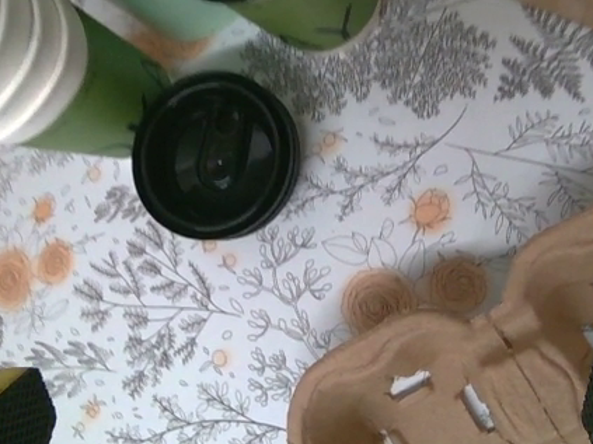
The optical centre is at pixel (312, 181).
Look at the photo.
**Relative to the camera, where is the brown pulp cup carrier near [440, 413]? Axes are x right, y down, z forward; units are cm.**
(6.1, 11.0, 25.8)

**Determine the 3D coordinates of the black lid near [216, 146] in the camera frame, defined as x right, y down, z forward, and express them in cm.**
(-5.3, -2.0, 30.4)

